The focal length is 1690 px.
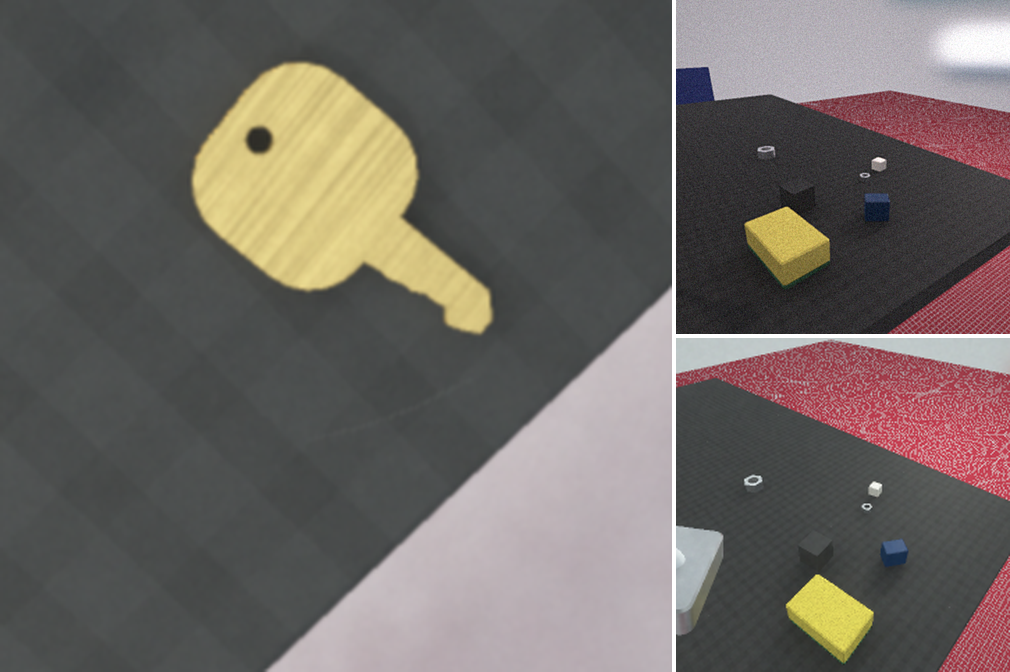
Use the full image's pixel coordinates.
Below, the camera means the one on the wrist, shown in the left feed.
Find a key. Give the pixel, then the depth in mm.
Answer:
(323, 192), 235 mm

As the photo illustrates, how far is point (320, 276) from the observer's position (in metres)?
0.24

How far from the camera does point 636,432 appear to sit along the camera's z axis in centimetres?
87.5

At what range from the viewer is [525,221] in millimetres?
242

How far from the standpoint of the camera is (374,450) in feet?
0.81

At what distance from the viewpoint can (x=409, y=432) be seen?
246mm

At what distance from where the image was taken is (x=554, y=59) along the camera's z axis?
0.24 meters
